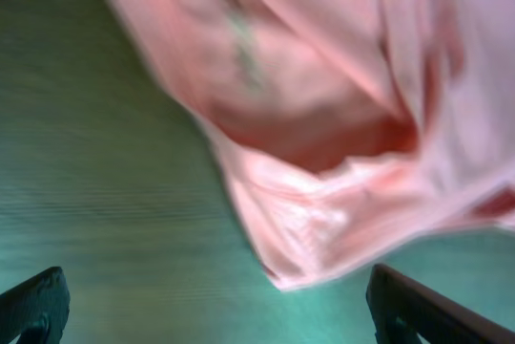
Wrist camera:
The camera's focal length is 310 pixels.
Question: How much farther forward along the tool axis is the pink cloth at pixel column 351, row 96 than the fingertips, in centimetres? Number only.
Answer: 7.1

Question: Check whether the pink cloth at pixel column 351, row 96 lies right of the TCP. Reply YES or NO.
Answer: YES

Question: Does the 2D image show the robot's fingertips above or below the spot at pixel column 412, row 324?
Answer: above

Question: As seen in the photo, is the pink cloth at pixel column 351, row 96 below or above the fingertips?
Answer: above

